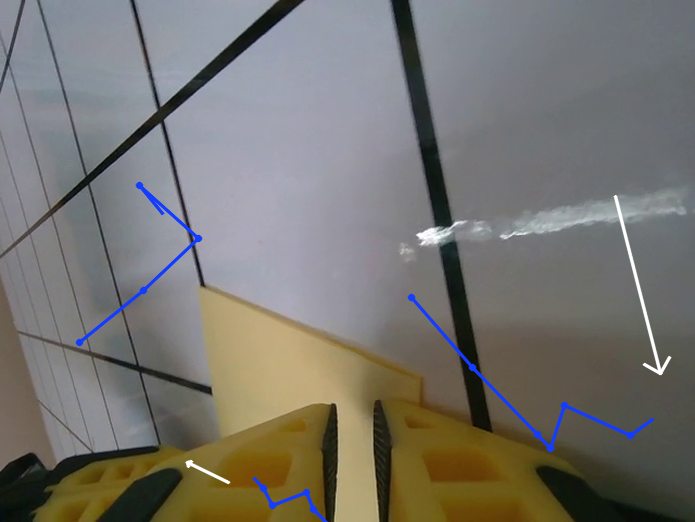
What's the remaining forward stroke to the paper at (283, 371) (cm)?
2.9 centimeters

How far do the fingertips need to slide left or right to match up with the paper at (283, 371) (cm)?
2.0 centimeters left

